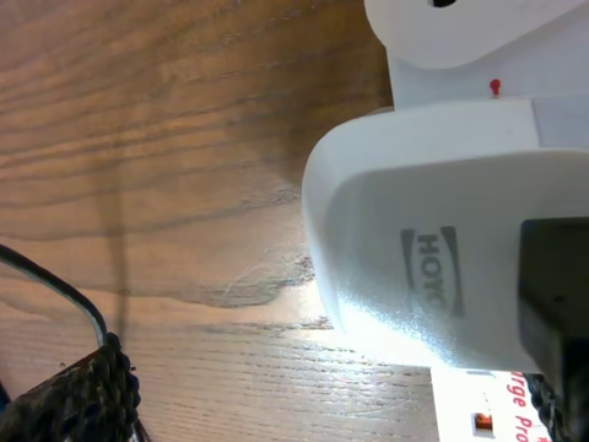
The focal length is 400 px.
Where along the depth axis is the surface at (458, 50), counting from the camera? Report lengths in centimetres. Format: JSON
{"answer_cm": 7.7}
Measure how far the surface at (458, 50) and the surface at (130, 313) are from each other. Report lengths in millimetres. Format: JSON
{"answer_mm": 175}
